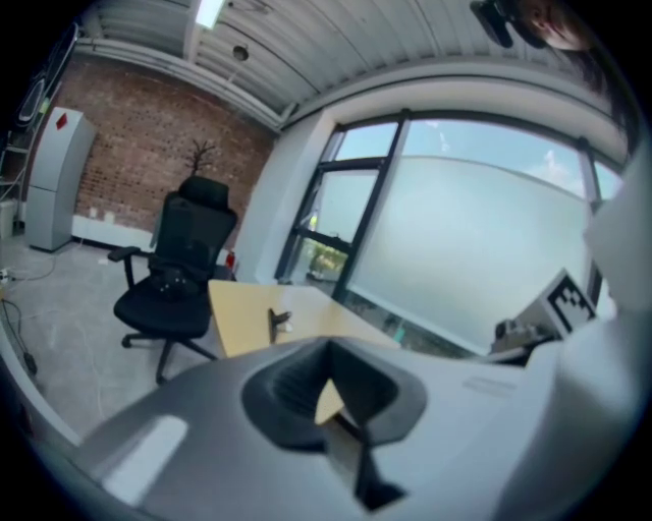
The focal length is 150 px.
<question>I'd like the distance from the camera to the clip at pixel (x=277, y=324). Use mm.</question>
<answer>453 millimeters.</answer>
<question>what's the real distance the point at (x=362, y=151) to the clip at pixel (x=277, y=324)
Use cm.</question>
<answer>189.9 centimeters.</answer>
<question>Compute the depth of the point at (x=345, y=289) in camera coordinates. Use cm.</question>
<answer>126.2 centimeters.</answer>
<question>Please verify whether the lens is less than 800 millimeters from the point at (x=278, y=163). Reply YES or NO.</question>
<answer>NO.</answer>
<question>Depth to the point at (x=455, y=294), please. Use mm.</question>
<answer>823 millimeters.</answer>
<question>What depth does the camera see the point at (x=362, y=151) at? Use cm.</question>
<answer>152.1 centimeters.</answer>
